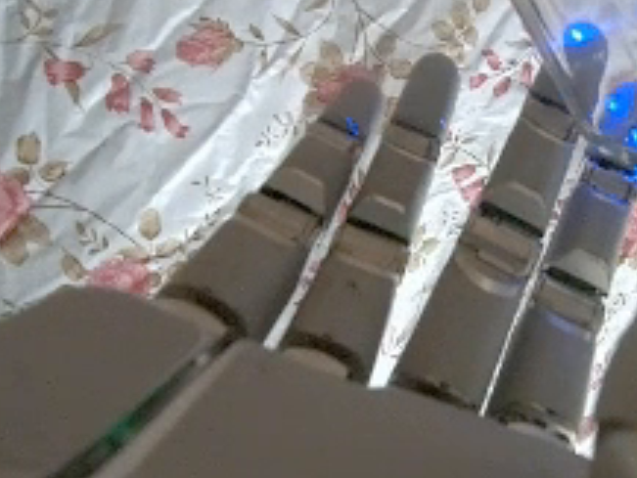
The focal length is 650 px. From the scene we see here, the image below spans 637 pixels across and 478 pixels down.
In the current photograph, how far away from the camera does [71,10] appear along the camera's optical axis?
52.4cm

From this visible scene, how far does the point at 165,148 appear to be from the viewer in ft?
1.87

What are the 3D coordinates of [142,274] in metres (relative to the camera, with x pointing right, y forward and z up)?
(-0.139, 0.607, -0.027)

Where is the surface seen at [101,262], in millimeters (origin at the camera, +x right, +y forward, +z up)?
(-167, 597, -18)

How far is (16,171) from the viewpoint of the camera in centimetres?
56.3

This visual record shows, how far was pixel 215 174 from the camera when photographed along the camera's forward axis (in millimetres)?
590

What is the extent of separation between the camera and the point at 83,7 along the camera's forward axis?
1.719ft

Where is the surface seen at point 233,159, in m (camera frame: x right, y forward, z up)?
(-0.065, 0.588, 0.062)

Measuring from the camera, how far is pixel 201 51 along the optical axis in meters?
0.55

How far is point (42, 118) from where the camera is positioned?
550 millimetres

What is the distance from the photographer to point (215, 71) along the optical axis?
556mm

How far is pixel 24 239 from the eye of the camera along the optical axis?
0.58 metres
